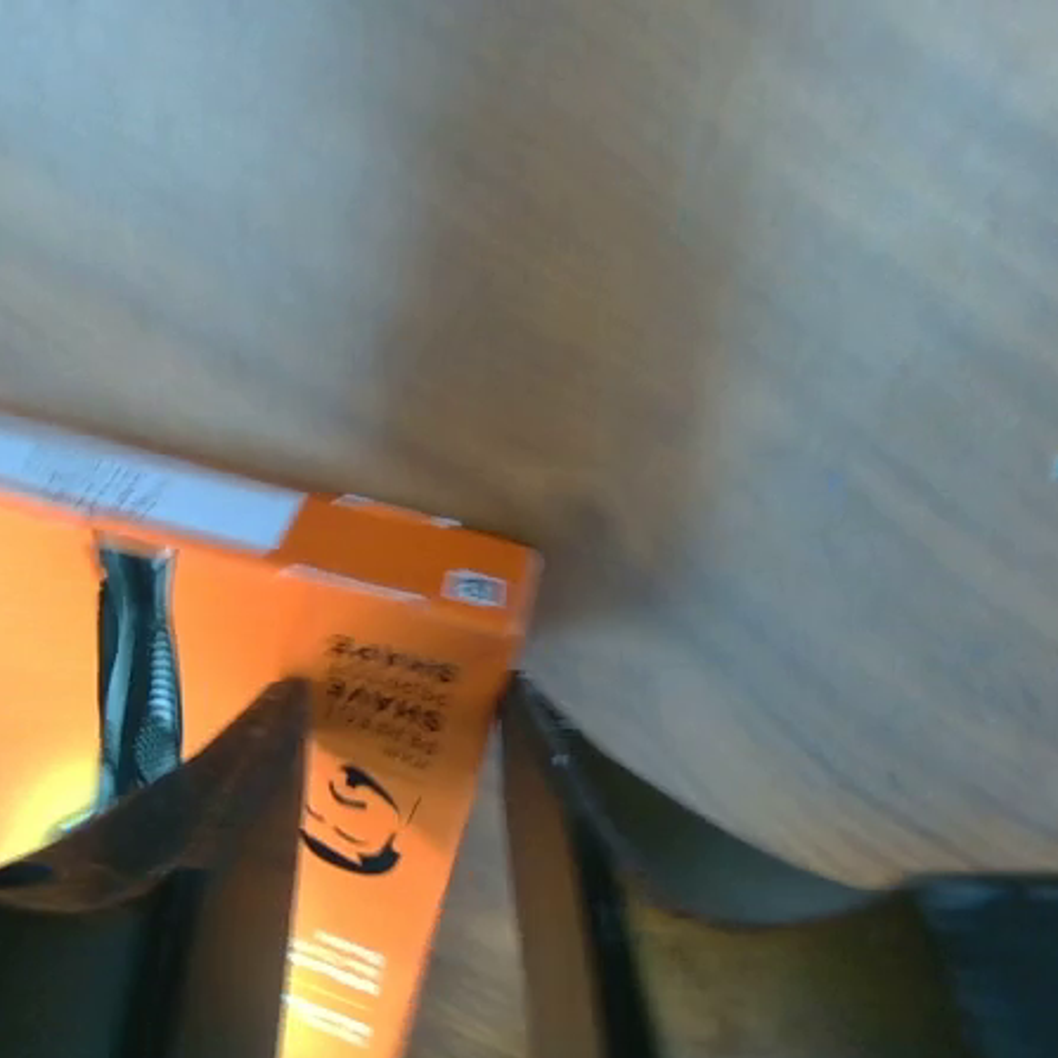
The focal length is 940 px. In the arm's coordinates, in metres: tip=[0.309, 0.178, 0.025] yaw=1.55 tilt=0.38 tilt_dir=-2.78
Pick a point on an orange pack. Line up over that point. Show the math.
Orange pack: pixel (95, 597)
Going straight down, the gripper lands at: (403, 694)
Error right in the image ≈ -0.045 m
Error up in the image ≈ 0.018 m
Image right, in the arm's axes = (cos(yaw), sin(yaw)) = (cos(1.55), sin(1.55)) = (0.021, 1.000)
Image up, in the arm's axes = (-sin(yaw), cos(yaw)) = (-1.000, 0.021)
Move = error right × image right + error up × image up = -0.045 × (0.021, 1.000) + 0.018 × (-1.000, 0.021) = (-0.019, -0.045) m
Goal = tip + move = (0.309, 0.178) + (-0.019, -0.045) = (0.290, 0.133) m
Length of the move = √((-0.019)² + (-0.045)²) = 0.049 m
Lined up already (within 0.02 m)? 0.049 ≥ 0.02, so no
